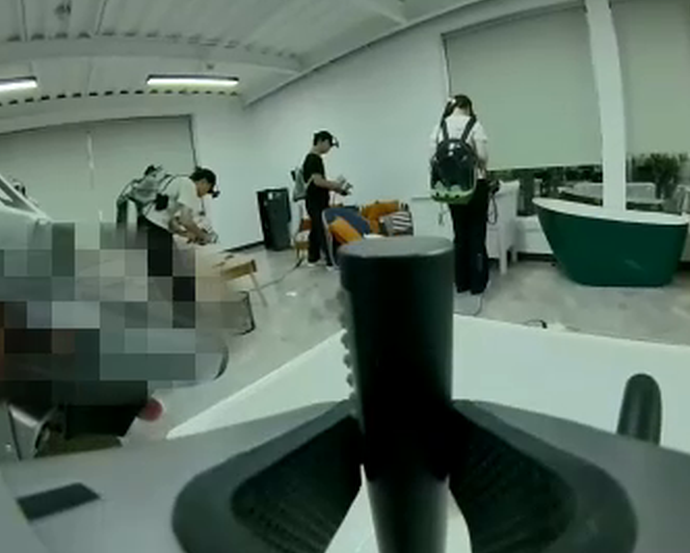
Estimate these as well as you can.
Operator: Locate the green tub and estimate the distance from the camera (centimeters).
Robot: 661,229, 143 cm
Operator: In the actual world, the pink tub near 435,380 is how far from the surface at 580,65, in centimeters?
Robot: I can't tell, because I don't see any pink tub.
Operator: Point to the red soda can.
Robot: I can't answer that: there isn't a red soda can in the photo.
